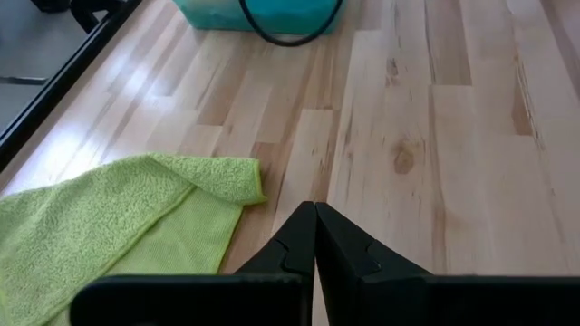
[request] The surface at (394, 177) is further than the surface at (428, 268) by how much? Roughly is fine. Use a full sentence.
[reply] The range offset of the surface at (394, 177) beyond the surface at (428, 268) is 5 centimetres.
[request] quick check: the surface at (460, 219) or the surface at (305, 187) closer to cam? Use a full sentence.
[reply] Of the surface at (460, 219) and the surface at (305, 187), the camera is closer to the surface at (460, 219).
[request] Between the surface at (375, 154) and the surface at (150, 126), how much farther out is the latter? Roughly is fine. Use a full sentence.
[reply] The range offset of the surface at (150, 126) beyond the surface at (375, 154) is 8 centimetres.
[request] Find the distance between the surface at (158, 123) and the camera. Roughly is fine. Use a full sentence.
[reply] The camera is separated from the surface at (158, 123) by 36 centimetres.
